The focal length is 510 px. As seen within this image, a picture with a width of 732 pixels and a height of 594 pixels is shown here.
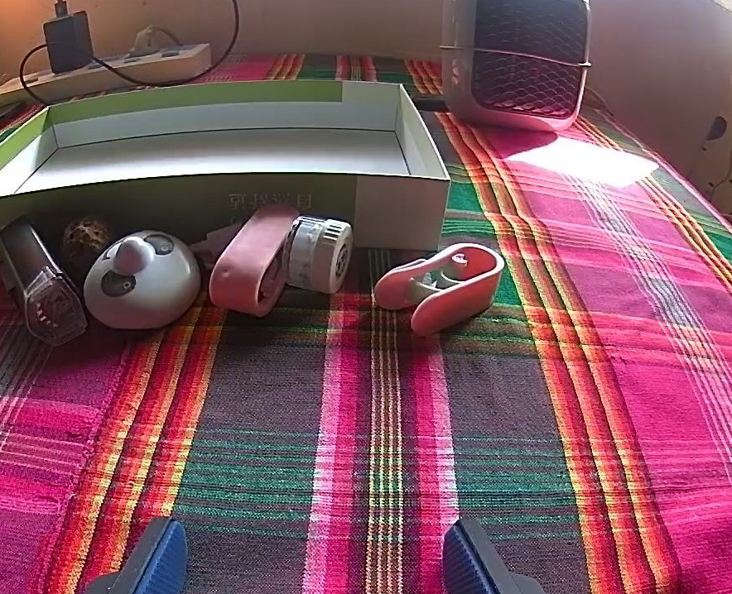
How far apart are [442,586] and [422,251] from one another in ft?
0.47

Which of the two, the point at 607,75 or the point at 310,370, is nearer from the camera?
the point at 310,370

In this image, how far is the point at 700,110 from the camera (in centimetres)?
57.1

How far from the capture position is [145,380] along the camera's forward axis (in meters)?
0.15

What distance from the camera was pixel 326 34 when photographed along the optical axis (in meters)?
0.55

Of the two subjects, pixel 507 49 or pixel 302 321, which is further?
pixel 507 49

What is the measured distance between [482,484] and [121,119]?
313 mm

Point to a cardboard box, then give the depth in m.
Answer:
(190, 175), 0.188 m

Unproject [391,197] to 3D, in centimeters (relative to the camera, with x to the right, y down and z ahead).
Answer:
(1.0, -4.0, 20.2)

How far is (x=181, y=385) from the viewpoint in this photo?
15.1 centimetres

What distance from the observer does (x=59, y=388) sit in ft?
0.48

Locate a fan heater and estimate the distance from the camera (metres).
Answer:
(517, 48), 0.331 metres

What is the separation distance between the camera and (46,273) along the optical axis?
0.15 meters

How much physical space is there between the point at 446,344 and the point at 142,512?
0.368 feet

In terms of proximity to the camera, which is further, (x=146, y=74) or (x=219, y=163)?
(x=146, y=74)

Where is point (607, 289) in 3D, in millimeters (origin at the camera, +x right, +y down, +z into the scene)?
(110, -8, 215)

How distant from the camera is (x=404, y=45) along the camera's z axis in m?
0.56

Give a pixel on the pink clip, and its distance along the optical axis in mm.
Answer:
(439, 283), 182 mm

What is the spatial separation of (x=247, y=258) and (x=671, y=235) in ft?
0.83

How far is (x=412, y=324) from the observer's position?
6.79 inches
